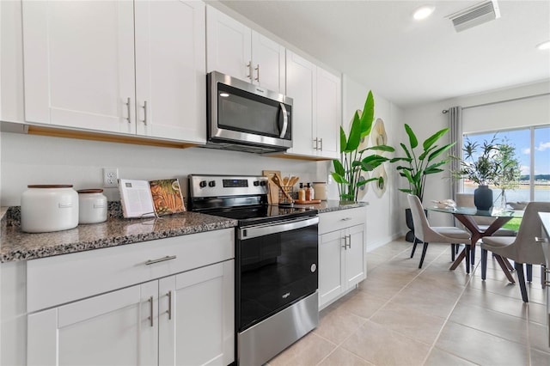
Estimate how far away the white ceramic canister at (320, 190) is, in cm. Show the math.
Edges: (321, 182), (321, 200)
Actual span ≈ 21.0 cm
Span in pixels = 200 − 182 = 18 px
Focal length ≈ 260 px
Distance = focal length × actual span ÷ span in pixels = 260 × 21.0 ÷ 18 = 303.3 cm
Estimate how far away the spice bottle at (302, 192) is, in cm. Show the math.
Edges: (301, 182), (302, 201)
Actual span ≈ 19.2 cm
Span in pixels = √((302 − 301)² + (201 − 182)²) = 19 px
Distance = focal length × actual span ÷ span in pixels = 260 × 19.2 ÷ 19 = 262.7 cm
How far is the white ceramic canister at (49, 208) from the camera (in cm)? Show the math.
Edges: (20, 208), (78, 208)
Actual span ≈ 25.6 cm
Span in pixels = 78 − 20 = 58 px
Distance = focal length × actual span ÷ span in pixels = 260 × 25.6 ÷ 58 = 114.8 cm
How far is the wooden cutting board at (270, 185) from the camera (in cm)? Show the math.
Edges: (271, 170), (271, 204)
Actual span ≈ 33.0 cm
Span in pixels = 204 − 170 = 34 px
Distance = focal length × actual span ÷ span in pixels = 260 × 33.0 ÷ 34 = 252.4 cm
